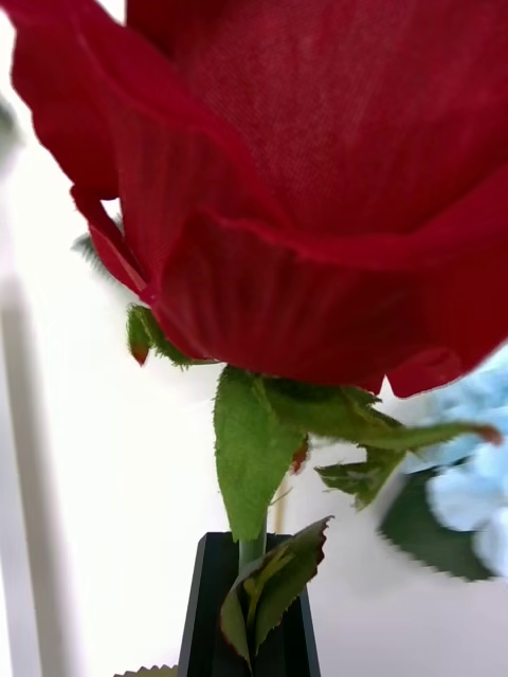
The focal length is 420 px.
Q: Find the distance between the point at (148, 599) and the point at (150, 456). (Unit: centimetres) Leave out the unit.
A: 8.1
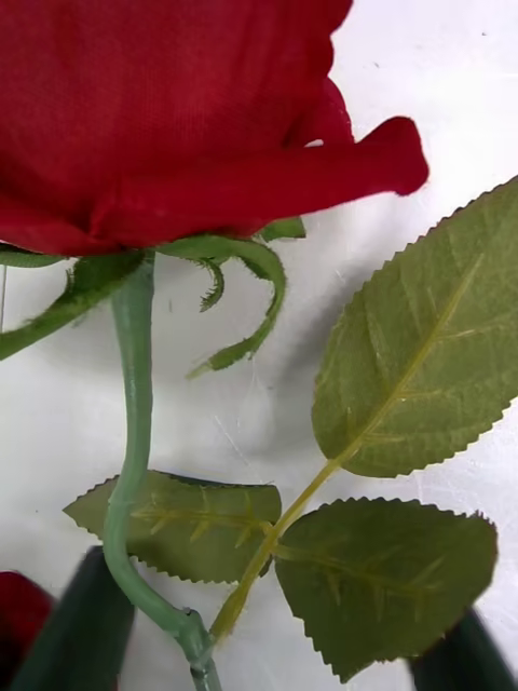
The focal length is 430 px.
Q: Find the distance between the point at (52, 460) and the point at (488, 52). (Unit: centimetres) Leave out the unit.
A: 15.6
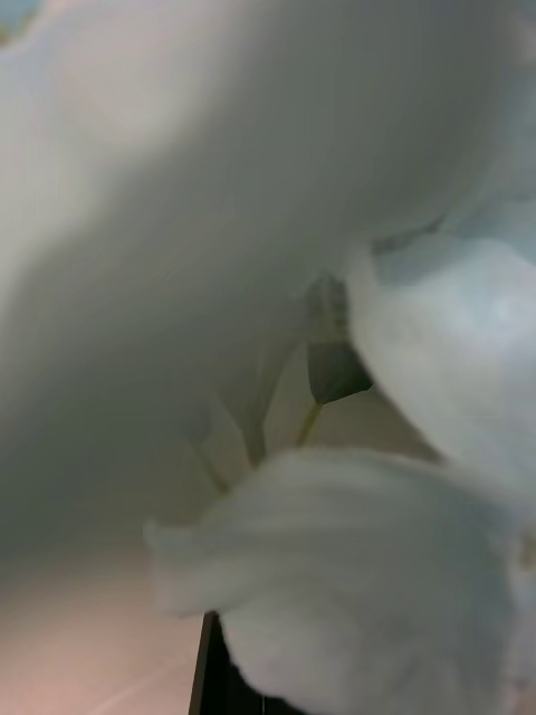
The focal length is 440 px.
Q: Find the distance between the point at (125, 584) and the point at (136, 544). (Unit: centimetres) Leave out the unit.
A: 1.0
